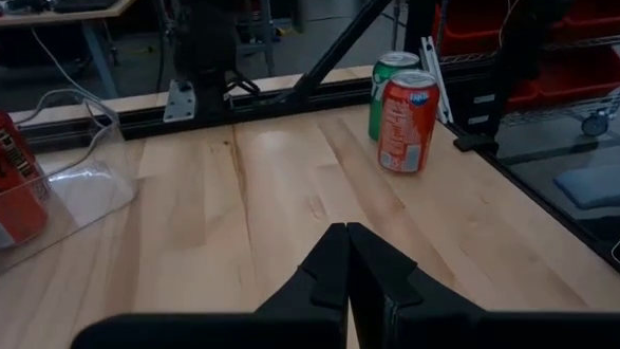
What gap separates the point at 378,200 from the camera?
418mm

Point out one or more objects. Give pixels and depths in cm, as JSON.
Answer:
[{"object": "red can", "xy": [407, 124], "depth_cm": 40.6}]

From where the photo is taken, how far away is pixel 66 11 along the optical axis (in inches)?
76.70

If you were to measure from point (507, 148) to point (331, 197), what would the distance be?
1.986 metres

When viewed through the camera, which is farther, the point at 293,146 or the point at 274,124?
the point at 274,124

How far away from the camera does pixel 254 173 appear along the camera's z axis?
471 mm

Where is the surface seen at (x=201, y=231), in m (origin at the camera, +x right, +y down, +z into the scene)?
(-0.124, 0.064, 0.388)

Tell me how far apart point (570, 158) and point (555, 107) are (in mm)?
306

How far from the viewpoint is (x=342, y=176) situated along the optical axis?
1.511ft

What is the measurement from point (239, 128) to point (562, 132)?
7.674 ft

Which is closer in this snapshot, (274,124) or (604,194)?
(274,124)

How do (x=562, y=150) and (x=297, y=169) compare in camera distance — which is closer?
(x=297, y=169)

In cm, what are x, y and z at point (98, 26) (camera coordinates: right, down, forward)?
(-142.4, -99.3, 230.2)

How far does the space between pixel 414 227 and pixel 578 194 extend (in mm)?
493

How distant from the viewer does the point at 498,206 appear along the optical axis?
400mm

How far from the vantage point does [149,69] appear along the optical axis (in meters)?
3.265

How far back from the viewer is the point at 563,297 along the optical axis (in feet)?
0.990

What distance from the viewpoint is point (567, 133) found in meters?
2.136
